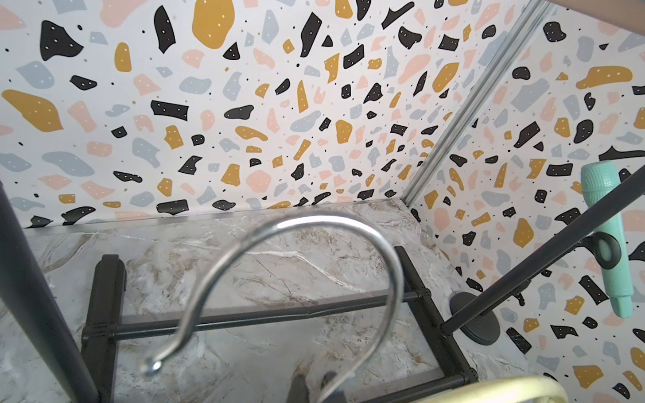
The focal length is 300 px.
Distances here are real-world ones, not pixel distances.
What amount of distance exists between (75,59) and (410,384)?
65.6 centimetres

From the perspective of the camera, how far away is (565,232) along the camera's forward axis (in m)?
0.407

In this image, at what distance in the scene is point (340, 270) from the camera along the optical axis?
0.619 m

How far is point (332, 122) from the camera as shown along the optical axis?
62.2 centimetres

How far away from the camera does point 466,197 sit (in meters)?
0.808

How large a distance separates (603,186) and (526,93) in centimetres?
30.7

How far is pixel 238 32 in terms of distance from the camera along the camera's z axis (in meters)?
0.430

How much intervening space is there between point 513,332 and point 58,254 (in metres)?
0.944

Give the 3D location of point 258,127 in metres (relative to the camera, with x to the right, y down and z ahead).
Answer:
(-0.118, -0.123, 0.547)

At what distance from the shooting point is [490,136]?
2.479ft

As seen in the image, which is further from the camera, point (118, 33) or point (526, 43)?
point (526, 43)

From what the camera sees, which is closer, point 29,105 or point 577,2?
point 577,2

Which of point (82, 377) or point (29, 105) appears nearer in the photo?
point (82, 377)

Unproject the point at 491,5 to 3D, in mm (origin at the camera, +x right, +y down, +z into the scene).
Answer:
(324, -351, 611)

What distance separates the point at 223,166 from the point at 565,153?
0.699 metres

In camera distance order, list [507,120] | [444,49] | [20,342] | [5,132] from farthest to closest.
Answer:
[507,120]
[444,49]
[5,132]
[20,342]

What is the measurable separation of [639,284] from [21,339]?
98.0 cm

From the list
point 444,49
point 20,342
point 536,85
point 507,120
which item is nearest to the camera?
point 20,342

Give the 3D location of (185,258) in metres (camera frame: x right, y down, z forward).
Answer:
(-0.239, 0.095, 0.504)

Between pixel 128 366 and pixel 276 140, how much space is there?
41.3 cm

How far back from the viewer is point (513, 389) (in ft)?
0.469

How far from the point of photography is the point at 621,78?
1.902 feet

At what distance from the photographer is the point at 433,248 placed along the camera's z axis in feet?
2.617
